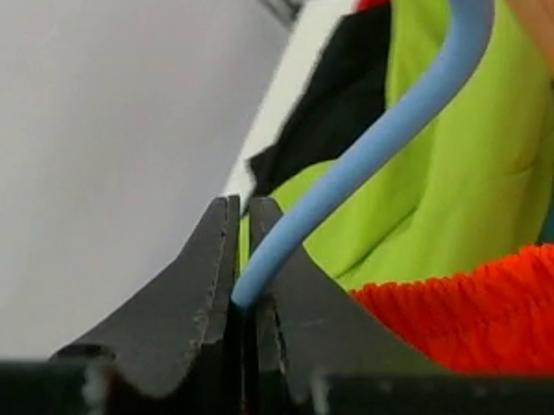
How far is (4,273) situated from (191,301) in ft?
2.235

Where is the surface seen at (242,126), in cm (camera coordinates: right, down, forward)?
(-4.9, -10.7, 94.6)

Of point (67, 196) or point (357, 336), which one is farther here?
point (67, 196)

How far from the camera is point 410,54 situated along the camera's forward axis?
22.47 inches

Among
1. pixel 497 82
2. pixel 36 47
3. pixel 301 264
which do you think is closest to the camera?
pixel 301 264

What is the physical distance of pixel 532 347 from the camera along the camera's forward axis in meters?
0.171

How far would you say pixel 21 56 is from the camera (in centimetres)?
71.0

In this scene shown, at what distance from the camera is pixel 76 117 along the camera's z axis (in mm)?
764

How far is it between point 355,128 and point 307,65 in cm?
21.1

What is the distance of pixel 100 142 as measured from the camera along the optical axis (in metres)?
0.789

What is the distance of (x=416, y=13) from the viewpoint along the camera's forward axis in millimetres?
580

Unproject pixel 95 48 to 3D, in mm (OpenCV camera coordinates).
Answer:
(-202, -174, 773)

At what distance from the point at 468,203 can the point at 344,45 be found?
0.389 meters

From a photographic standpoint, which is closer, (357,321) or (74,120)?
(357,321)

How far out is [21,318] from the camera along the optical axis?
28.91 inches

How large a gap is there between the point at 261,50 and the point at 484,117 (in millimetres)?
491

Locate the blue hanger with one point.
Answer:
[464,30]

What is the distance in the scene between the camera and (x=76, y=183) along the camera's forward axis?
0.771m
